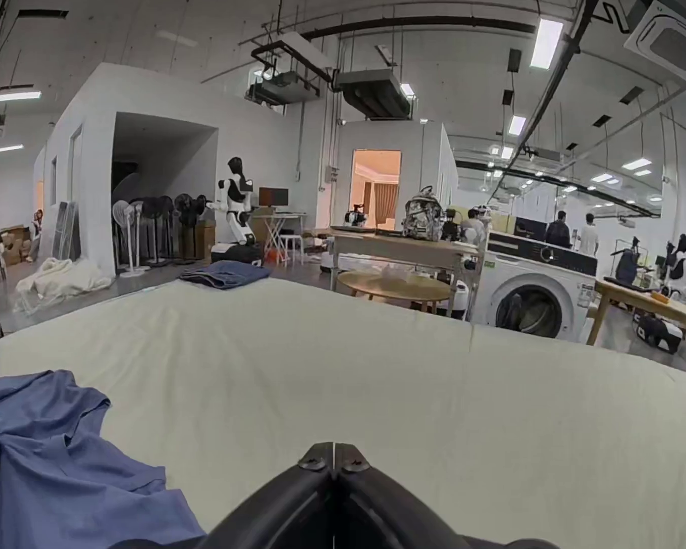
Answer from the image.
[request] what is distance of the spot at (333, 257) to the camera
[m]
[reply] 1.88 m
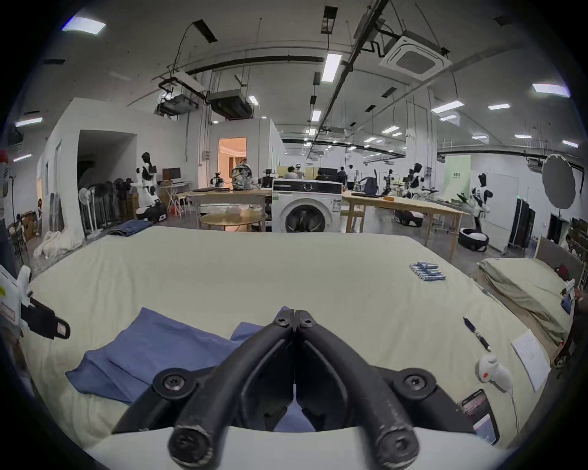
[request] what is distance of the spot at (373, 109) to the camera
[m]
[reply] 7.00 m
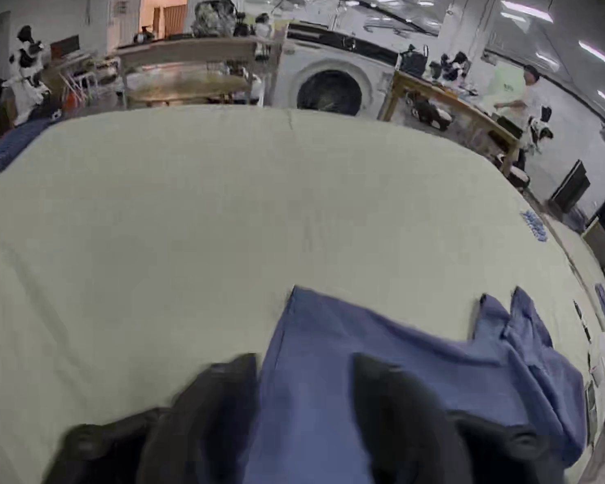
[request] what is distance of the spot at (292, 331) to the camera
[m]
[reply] 0.20 m
